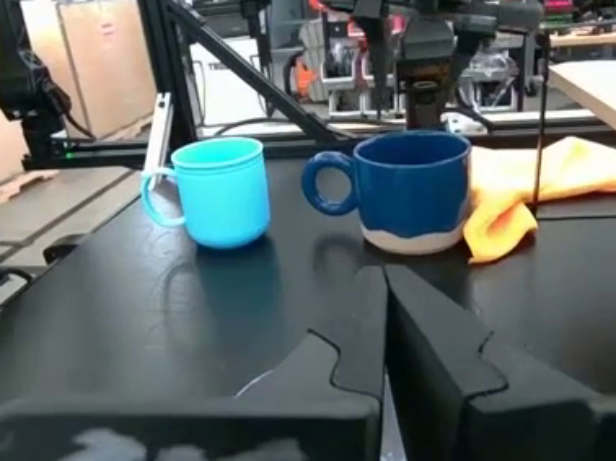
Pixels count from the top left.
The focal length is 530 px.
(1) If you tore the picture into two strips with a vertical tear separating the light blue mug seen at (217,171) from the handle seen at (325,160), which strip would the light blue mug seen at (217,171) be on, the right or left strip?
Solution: left
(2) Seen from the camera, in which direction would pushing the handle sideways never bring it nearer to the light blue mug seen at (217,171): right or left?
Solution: right
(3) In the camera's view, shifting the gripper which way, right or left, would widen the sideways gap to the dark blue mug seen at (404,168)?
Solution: left
